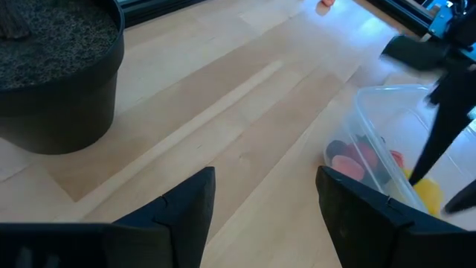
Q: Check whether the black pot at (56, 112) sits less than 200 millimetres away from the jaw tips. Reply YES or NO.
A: YES
